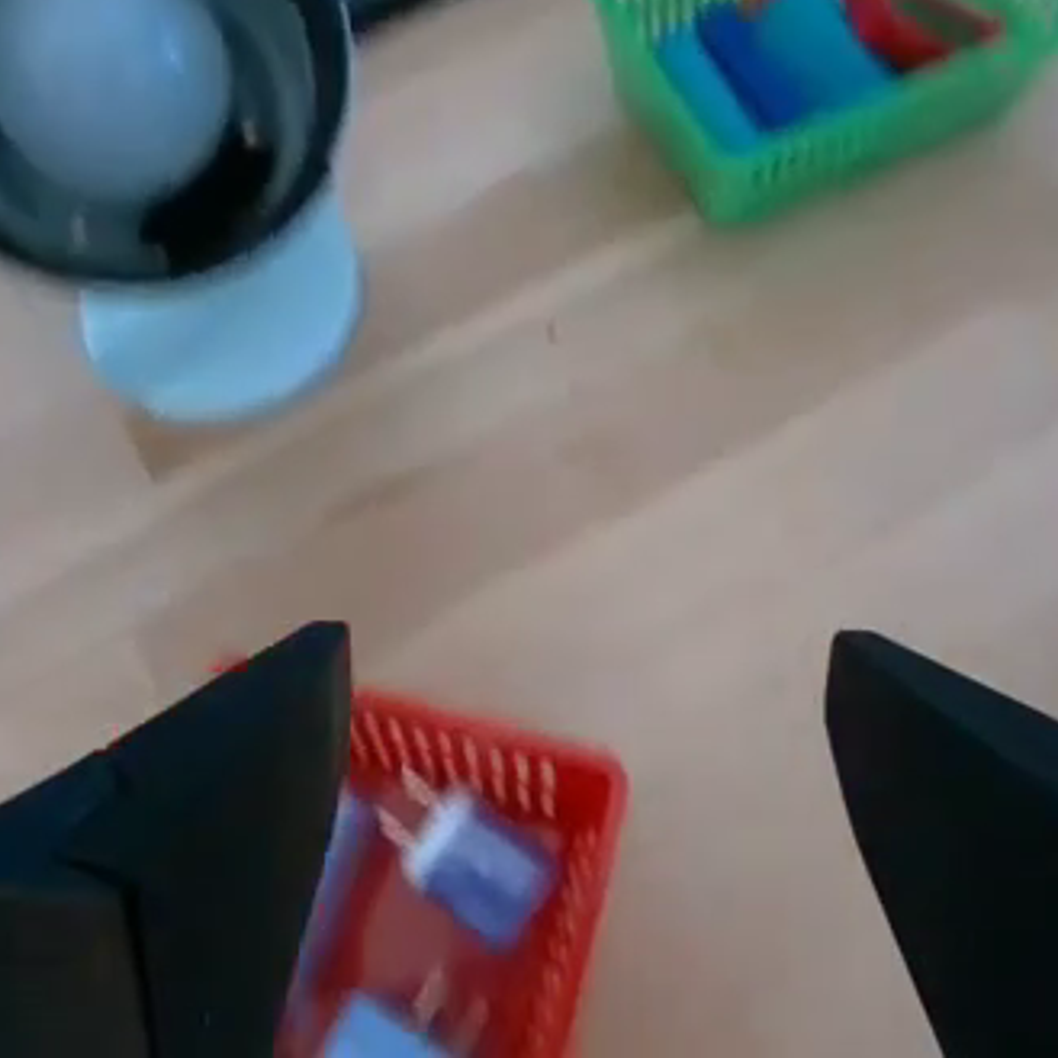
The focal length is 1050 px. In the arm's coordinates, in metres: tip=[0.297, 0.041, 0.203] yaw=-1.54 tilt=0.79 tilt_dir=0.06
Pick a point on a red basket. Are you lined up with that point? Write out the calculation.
Red basket: pixel (554, 783)
Spot straight below the gripper: (554, 863)
Gap right in the picture ≈ 0.000 m
Gap up in the picture ≈ 0.018 m
Picture right, in the arm's axes = (cos(yaw), sin(yaw)) = (cos(-1.54), sin(-1.54)) = (0.031, -1.000)
Picture up, in the arm's axes = (-sin(yaw), cos(yaw)) = (1.000, 0.031)
Move = gap right × picture right + gap up × picture up = 0.000 × (0.031, -1.000) + 0.018 × (1.000, 0.031) = (0.018, 0.001) m
New position = tip + move = (0.297, 0.041) + (0.018, 0.001) = (0.315, 0.042) m
Length of the move = √(0.018² + 0.001²) = 0.018 m
Lined up (within 0.02 m)? 0.018 < 0.02, so yes
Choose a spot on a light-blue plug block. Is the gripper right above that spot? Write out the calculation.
Light-blue plug block: pixel (818, 49)
Spot straight below the gripper: (554, 863)
Gap right in the picture ≈ 0.100 m
Gap up in the picture ≈ 0.271 m
Picture right, in the arm's axes = (cos(yaw), sin(yaw)) = (cos(-1.54), sin(-1.54)) = (0.031, -1.000)
Picture up, in the arm's axes = (-sin(yaw), cos(yaw)) = (1.000, 0.031)
Move = gap right × picture right + gap up × picture up = 0.100 × (0.031, -1.000) + 0.271 × (1.000, 0.031) = (0.274, -0.092) m
New position = tip + move = (0.297, 0.041) + (0.274, -0.092) = (0.571, -0.051) m
Length of the move = √(0.274² + (-0.092)²) = 0.289 m
Lined up (within 0.02 m)? 0.289 ≥ 0.02, so no
